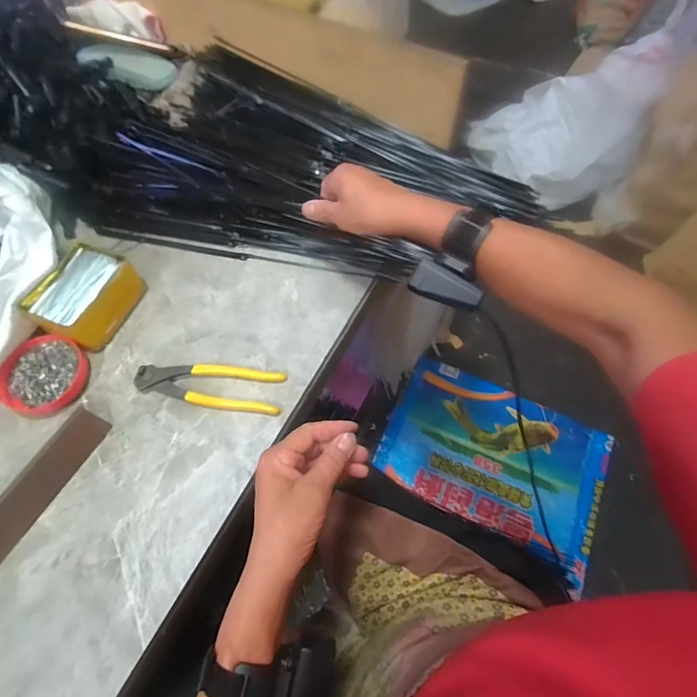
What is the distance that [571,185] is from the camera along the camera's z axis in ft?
5.428

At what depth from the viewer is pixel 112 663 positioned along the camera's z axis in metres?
0.376

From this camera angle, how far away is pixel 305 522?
0.332 metres

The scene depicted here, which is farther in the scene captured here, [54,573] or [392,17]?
[392,17]

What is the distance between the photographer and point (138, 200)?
0.588 metres

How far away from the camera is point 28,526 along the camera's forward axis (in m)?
0.426

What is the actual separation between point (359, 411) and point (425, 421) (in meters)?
0.197

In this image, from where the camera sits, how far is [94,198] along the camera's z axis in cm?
58.9

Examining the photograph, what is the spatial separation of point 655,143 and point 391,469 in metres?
1.408

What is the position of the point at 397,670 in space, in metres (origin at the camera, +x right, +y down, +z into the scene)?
(0.050, 0.331, 0.443)

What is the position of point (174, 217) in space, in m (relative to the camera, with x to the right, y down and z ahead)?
(-0.238, -0.179, 0.586)

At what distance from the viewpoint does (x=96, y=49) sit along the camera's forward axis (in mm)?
652

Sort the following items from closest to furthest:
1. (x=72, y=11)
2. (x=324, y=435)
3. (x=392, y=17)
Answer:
(x=324, y=435), (x=72, y=11), (x=392, y=17)

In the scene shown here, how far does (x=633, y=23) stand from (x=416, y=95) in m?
2.357

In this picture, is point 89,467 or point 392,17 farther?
point 392,17

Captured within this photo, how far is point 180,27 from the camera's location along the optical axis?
0.678 meters

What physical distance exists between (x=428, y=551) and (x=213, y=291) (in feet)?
1.407

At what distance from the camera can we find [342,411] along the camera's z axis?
120.3 cm

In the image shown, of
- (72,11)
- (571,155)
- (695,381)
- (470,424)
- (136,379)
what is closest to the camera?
(695,381)

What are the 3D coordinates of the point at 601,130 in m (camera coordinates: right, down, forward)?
(0.896, -0.773, 1.521)

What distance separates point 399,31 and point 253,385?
224.6 centimetres

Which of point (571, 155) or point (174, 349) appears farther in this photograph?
point (571, 155)

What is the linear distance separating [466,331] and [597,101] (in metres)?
0.946
